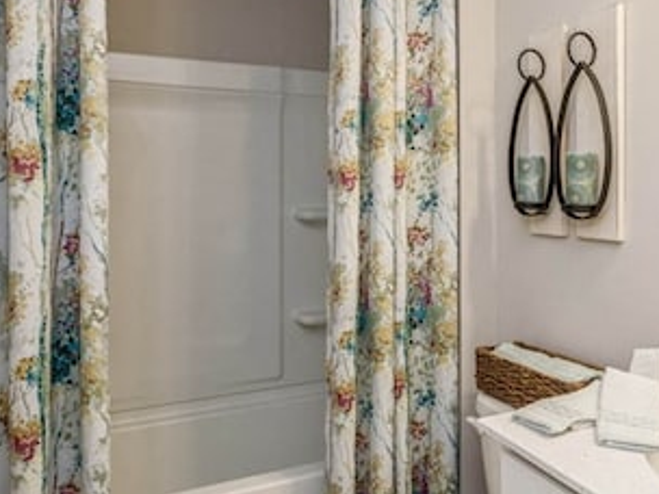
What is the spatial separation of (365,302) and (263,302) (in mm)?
896

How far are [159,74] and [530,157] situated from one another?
4.93 ft

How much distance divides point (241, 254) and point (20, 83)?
1.32 metres

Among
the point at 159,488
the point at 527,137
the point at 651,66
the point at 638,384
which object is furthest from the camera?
the point at 159,488

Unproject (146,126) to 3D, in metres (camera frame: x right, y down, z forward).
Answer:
(-0.71, -0.49, 2.55)

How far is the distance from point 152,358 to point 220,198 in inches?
27.5

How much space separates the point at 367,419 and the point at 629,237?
97 centimetres

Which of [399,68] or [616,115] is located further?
[399,68]

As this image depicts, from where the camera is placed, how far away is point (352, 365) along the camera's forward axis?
1.88 metres

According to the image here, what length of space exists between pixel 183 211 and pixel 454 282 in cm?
124

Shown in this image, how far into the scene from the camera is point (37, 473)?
5.29ft

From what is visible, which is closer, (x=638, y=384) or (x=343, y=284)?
(x=638, y=384)

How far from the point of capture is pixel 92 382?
168 cm

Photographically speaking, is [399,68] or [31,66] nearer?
[31,66]

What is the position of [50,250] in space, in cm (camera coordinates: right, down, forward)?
(-68, 0, 165)

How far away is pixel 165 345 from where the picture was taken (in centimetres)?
266

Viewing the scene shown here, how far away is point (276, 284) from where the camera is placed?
279cm

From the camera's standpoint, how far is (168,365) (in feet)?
8.75

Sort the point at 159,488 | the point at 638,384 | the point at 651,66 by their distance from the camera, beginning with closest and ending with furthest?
the point at 638,384 → the point at 651,66 → the point at 159,488

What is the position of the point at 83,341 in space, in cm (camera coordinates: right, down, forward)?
(-61, 23, 168)

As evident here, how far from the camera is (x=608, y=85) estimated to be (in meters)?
1.52

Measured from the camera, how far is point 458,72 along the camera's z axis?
6.45 feet

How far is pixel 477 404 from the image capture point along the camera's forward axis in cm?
192
